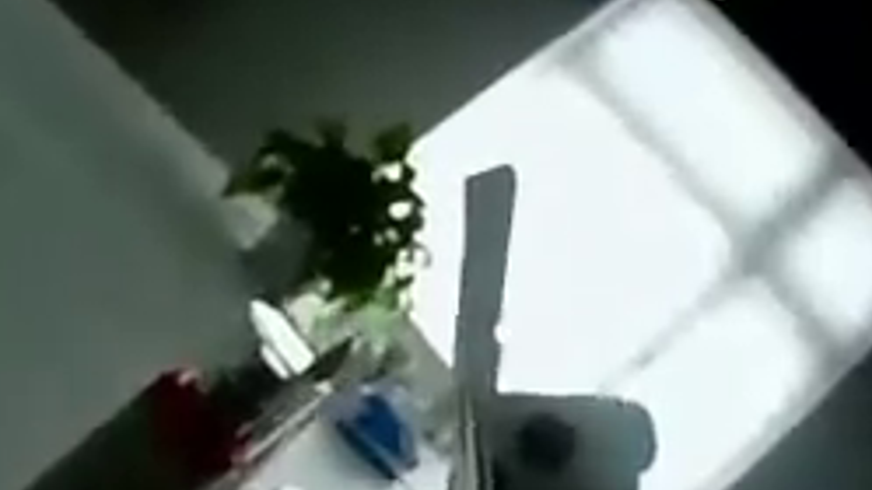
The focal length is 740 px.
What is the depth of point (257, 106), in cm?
276.7
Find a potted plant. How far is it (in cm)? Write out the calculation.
Pixel: (351, 208)
Endpoints: (325, 124), (325, 295)
Size in the image = 295 - 124 = 171 px
Actual size: about 32.3 cm
Distance from the camera = focal length * actual size / size in the image = 740 * 32.3 / 171 = 139.8 cm
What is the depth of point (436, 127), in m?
2.76
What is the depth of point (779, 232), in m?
2.66
